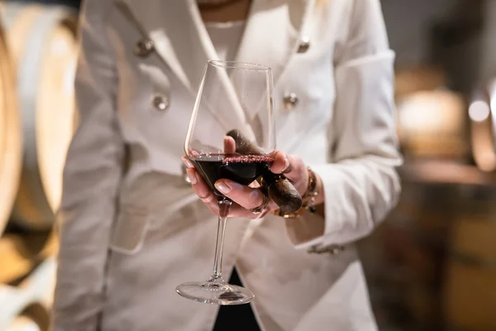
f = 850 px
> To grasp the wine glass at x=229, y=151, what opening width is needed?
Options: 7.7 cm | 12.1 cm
7.7 cm
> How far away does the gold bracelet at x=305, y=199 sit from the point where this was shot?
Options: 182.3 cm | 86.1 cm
86.1 cm
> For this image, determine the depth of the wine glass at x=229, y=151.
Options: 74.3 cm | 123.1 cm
74.3 cm
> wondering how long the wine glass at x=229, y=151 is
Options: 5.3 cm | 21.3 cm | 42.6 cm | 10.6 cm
21.3 cm
